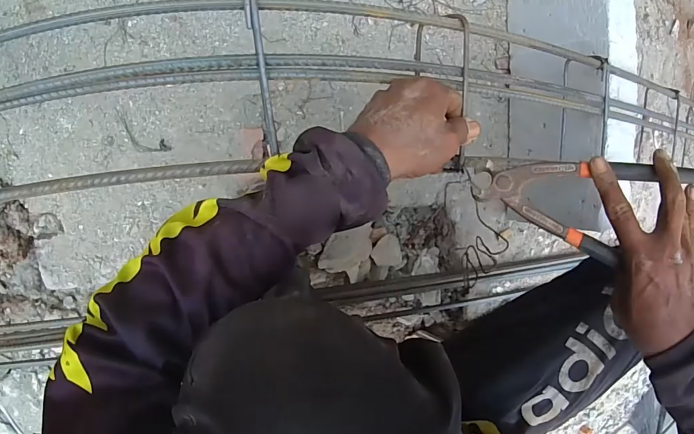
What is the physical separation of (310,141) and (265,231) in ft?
0.22

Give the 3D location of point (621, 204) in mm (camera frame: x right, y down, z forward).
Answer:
(206, -15, 264)

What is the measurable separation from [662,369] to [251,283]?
1.013ft

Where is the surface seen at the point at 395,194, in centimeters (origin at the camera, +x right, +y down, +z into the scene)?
(7.0, -3.3, 60.4)

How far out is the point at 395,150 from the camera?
0.891 ft

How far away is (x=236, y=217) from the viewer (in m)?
0.26

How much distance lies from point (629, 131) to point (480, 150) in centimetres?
24.2

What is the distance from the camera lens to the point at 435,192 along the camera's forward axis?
24.42 inches

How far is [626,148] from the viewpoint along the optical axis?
45.7 centimetres

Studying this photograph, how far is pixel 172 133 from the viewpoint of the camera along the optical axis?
452 millimetres

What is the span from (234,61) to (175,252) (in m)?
0.14

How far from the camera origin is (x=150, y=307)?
232 millimetres

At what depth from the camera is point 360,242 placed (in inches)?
26.19

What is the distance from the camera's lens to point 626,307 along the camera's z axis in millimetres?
260

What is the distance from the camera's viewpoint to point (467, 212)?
25.55 inches

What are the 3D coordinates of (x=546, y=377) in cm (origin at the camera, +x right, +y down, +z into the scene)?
(21.2, 16.9, 38.1)
